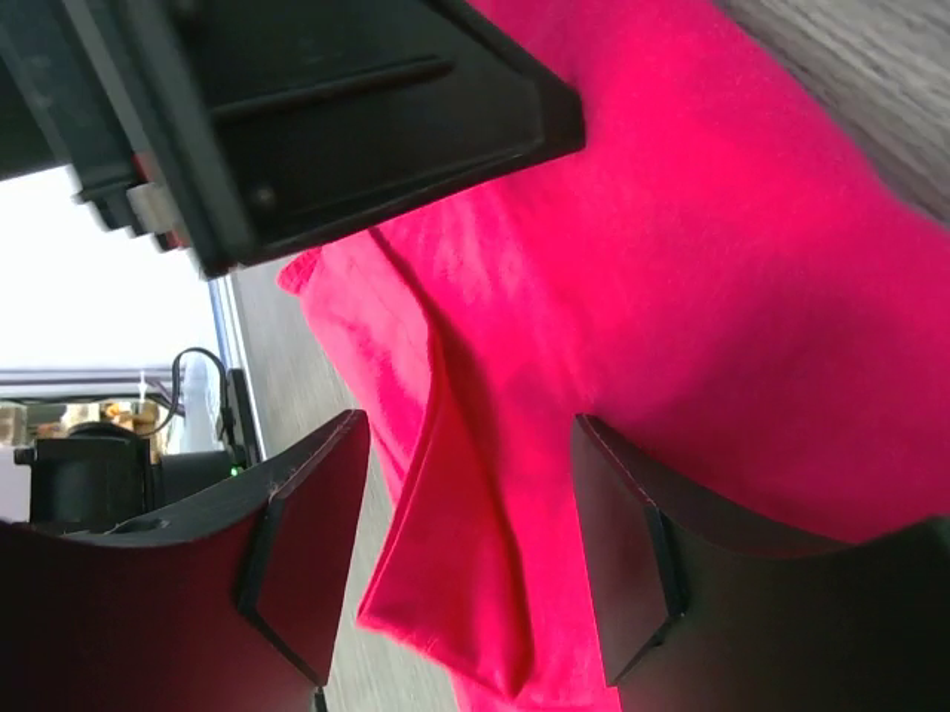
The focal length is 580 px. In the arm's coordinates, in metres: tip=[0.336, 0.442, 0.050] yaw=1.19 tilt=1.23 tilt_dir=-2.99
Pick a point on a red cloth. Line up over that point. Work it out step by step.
Red cloth: pixel (710, 282)
Spot straight below the gripper: (533, 423)
Offset right in the image ~ 0.057 m
Offset up in the image ~ 0.030 m
Image right, in the arm's axes = (cos(yaw), sin(yaw)) = (cos(1.19), sin(1.19)) = (0.372, 0.928)
Image up, in the arm's axes = (-sin(yaw), cos(yaw)) = (-0.928, 0.372)
Move = offset right * image right + offset up * image up = 0.057 * (0.372, 0.928) + 0.030 * (-0.928, 0.372) = (-0.007, 0.064) m
Goal = tip + move = (0.336, 0.442) + (-0.007, 0.064) = (0.329, 0.506) m
Length of the move = sqrt((-0.007)**2 + 0.064**2) = 0.064 m
Lined up already (within 0.02 m)? 0.064 >= 0.02, so no
